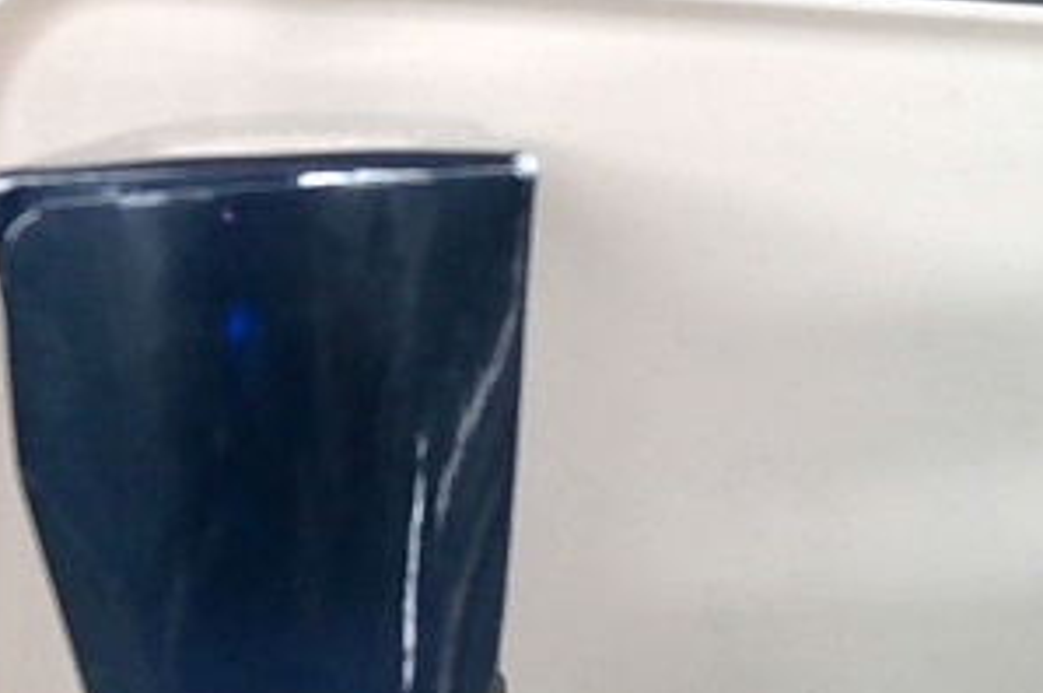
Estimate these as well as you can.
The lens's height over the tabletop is twenty-five centimetres.
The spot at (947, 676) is zero centimetres above the tabletop.
